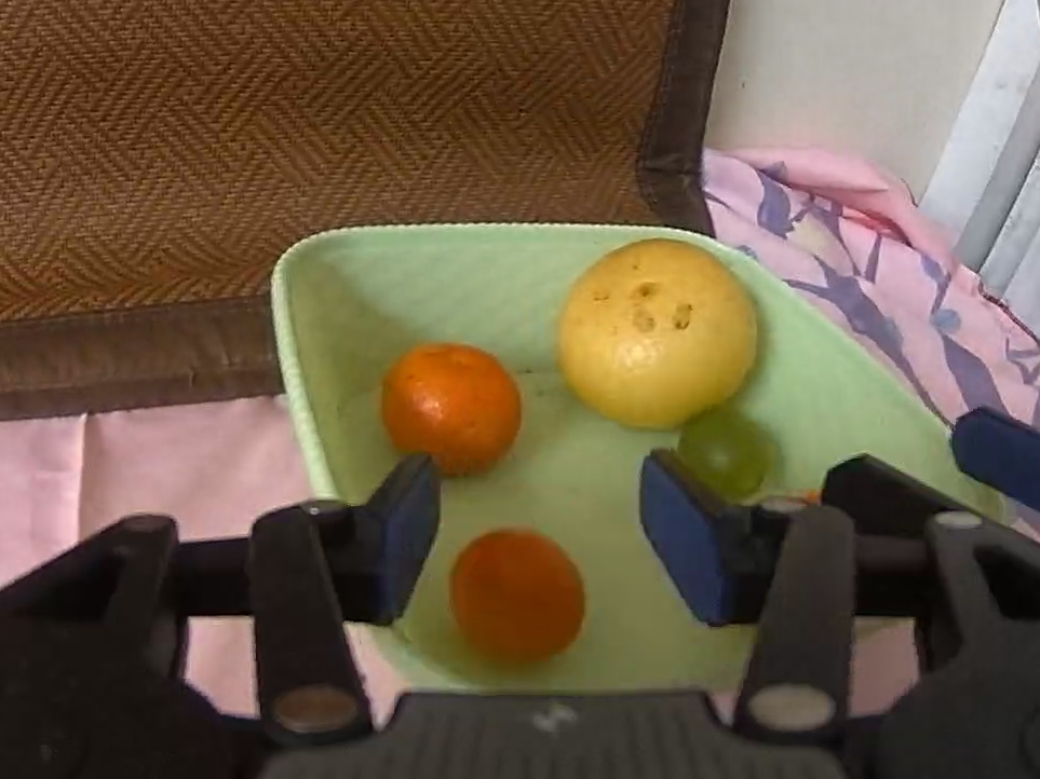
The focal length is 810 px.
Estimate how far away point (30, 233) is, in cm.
25.6
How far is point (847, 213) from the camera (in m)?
0.43
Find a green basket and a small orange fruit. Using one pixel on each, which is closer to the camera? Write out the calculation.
Green basket: at (355, 296), depth ≈ 24.4 cm
Small orange fruit: at (451, 404), depth ≈ 21.6 cm
Compare the depths: 21.6 < 24.4
Closer: small orange fruit
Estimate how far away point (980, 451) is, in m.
0.17
